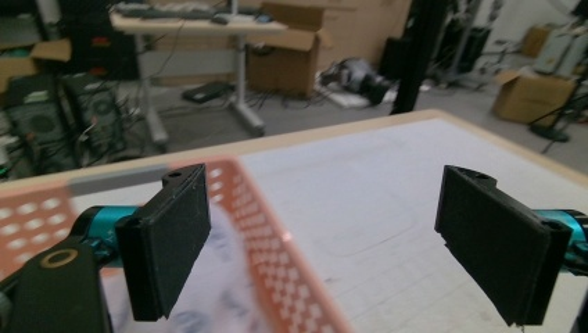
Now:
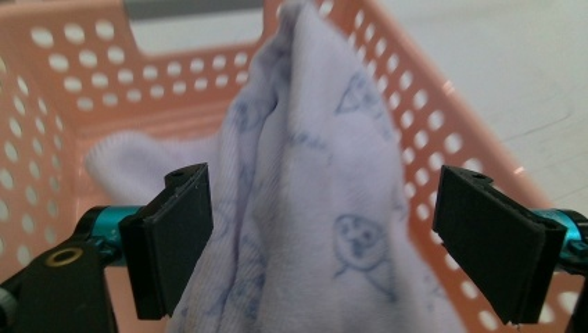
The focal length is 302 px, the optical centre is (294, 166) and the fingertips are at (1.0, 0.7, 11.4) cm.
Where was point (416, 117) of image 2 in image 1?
[272, 255]
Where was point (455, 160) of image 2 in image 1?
[294, 283]
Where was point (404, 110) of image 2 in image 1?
[264, 250]
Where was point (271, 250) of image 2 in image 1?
out of view
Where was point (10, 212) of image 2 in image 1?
out of view
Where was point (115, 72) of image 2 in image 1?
[52, 231]
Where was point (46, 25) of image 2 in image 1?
[9, 204]
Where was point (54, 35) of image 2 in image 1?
[13, 210]
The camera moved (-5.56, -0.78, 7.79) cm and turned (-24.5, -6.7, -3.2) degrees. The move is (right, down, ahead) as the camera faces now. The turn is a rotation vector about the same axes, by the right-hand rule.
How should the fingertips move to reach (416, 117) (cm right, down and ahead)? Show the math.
Match in image 1: (272, 255)
Lens distortion: small
With the camera's turn undone = (272, 255) rotated by (24.5, 6.7, 3.2) degrees = (307, 123)
Disparity in x = 307 - 416 = -109 px
Pixels from centre = 307 - 294 = 13 px
Depth = (focal length * move right - pixels from centre * move ahead) / disparity = (302 * (-5.56) - 13 * 7.79) / (-109) = (-1679.12 - 101.27) / (-109) = -1780.39 / (-109) = 16.3 cm
Right of the camera = (x - centre x) * depth / focal length = (416 - 294) * 16.3 / 302 = 6.6 cm
Down from the camera = (y - centre y) * depth / focal length = (117 - 166) * 16.3 / 302 = -2.6 cm
Offset = (right, down, depth) - fingertips = (6.6, -2.6, 16.3) - (1.0, 0.7, 11.4) = (5.6, -3.3, 4.9) cm
Is that point where the fingertips would close? no
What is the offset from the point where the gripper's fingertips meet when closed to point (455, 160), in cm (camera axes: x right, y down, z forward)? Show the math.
Match in image 1: (294, 283)
Lens distortion: small
With the camera's turn undone = (294, 283) rotated by (24.5, 6.7, 3.2) degrees = (326, 149)
Disparity in x = 326 - 455 = -129 px
Pixels from centre = 326 - 294 = 32 px
Depth = (focal length * move right - pixels from centre * move ahead) / disparity = (302 * (-5.56) - 32 * 7.79) / (-129) = (-1679.12 - 249.28) / (-129) = -1928.4 / (-129) = 14.9 cm
Right of the camera = (x - centre x) * depth / focal length = (455 - 294) * 14.9 / 302 = 7.9 cm
Down from the camera = (y - centre y) * depth / focal length = (160 - 166) * 14.9 / 302 = -0.3 cm
Offset = (right, down, depth) - fingertips = (7.9, -0.3, 14.9) - (1.0, 0.7, 11.4) = (6.9, -1.0, 3.5) cm
Is that point where the fingertips would close? no
